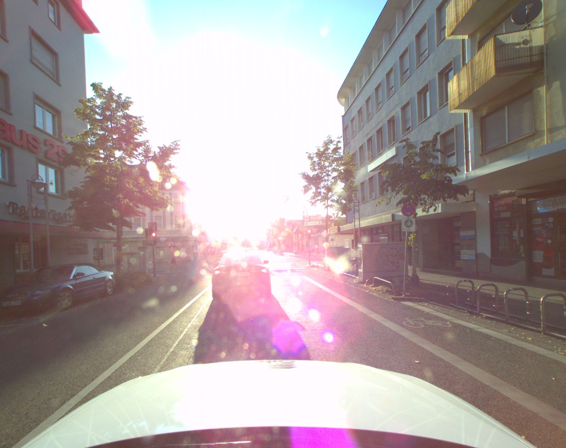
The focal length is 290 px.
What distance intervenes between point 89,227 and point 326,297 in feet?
39.0

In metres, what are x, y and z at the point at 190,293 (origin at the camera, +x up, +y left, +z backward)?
(-2.52, 3.42, -10.36)

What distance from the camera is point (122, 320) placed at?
6389mm

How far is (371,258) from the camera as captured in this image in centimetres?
1246

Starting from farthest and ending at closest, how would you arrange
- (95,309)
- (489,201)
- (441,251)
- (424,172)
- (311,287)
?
(441,251)
(489,201)
(311,287)
(424,172)
(95,309)

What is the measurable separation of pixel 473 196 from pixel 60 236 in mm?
17916

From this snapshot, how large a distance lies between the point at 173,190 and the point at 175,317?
4166cm

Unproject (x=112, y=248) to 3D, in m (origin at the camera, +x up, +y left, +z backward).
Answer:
(-3.58, 24.42, -40.24)

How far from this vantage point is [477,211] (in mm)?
12924

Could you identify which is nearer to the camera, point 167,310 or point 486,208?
point 167,310

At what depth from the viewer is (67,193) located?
43.6 feet

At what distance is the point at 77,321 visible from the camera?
257 inches

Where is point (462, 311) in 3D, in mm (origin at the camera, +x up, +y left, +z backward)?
(-2012, -4120, -6860)

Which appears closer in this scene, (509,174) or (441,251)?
(509,174)

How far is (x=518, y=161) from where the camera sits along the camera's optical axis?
8.95 m

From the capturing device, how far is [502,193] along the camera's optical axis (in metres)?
11.7

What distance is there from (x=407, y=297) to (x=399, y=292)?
90 cm

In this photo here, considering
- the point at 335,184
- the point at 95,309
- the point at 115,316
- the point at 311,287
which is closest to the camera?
the point at 115,316

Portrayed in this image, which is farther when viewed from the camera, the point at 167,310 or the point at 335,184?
the point at 335,184

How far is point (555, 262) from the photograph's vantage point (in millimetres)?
9678

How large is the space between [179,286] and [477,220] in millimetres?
13265

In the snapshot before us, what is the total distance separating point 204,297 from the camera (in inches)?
364

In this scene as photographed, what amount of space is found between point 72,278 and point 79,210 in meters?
6.86
